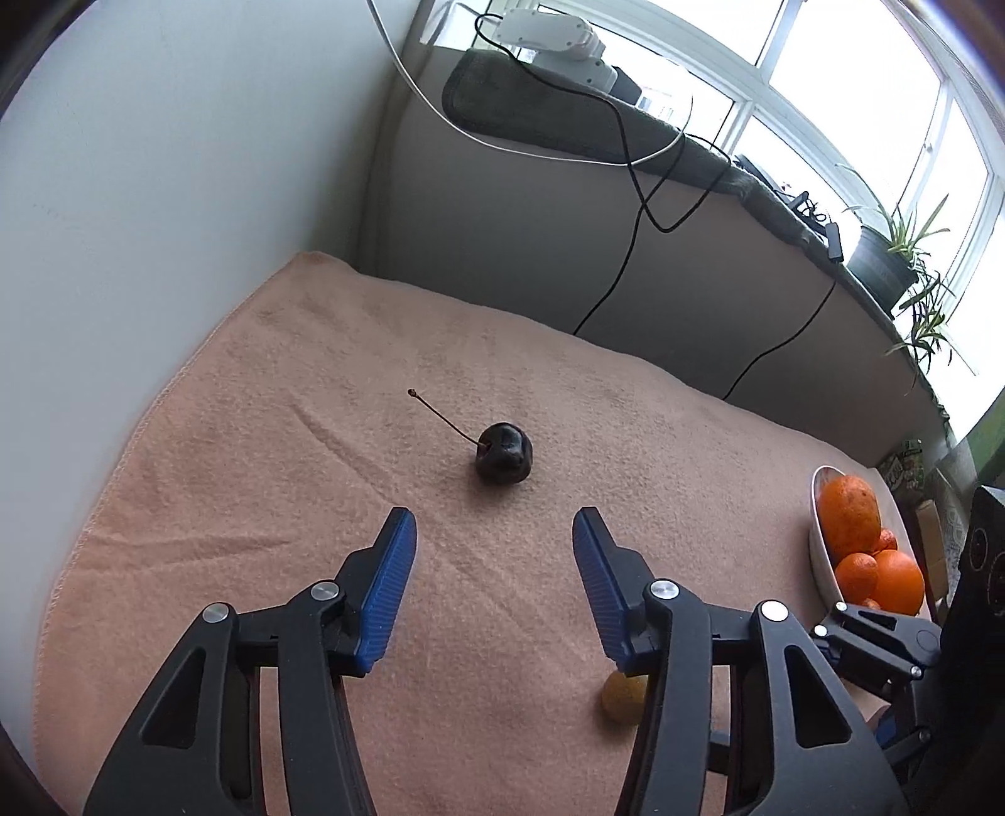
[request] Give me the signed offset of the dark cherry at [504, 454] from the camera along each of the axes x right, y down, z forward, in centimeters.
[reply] [0.4, 1.6, 16.4]
